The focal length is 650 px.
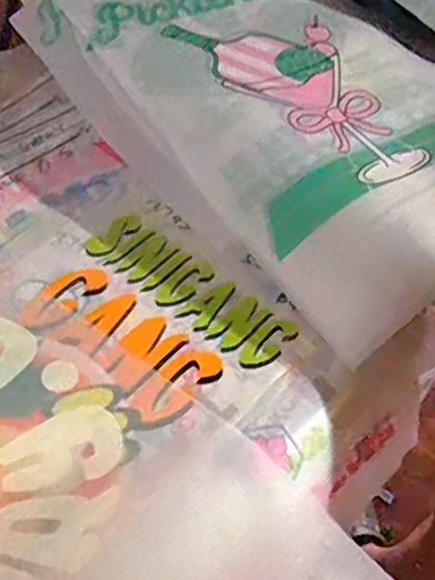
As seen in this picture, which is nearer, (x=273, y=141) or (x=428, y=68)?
(x=273, y=141)

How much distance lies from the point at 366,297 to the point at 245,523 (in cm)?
19.8

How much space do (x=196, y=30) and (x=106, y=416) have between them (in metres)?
0.43

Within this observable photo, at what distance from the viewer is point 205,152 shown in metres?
0.60

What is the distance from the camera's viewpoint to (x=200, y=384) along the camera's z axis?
54.2cm

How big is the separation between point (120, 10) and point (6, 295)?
34.0 cm

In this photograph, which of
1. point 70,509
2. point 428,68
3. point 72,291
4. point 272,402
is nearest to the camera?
point 70,509

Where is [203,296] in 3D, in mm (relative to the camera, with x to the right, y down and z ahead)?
(-12, 6, 599)

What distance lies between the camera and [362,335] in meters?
0.53

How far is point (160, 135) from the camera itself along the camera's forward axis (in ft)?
2.04

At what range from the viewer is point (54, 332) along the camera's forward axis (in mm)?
579

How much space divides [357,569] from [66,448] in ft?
0.76

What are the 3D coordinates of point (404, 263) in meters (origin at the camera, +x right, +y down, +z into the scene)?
(0.154, -0.021, 0.523)

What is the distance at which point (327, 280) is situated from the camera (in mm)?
543

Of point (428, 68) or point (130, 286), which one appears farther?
point (428, 68)

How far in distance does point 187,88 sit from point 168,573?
433 millimetres

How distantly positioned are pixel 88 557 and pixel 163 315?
0.698 feet

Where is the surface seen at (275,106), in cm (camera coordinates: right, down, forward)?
(5.6, -17.6, 61.1)

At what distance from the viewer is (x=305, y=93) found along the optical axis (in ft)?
2.07

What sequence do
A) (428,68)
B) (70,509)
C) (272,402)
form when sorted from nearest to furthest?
(70,509)
(272,402)
(428,68)

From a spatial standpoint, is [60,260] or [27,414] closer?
[27,414]

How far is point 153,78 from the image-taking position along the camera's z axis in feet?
2.13

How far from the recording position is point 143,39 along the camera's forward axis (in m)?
0.68
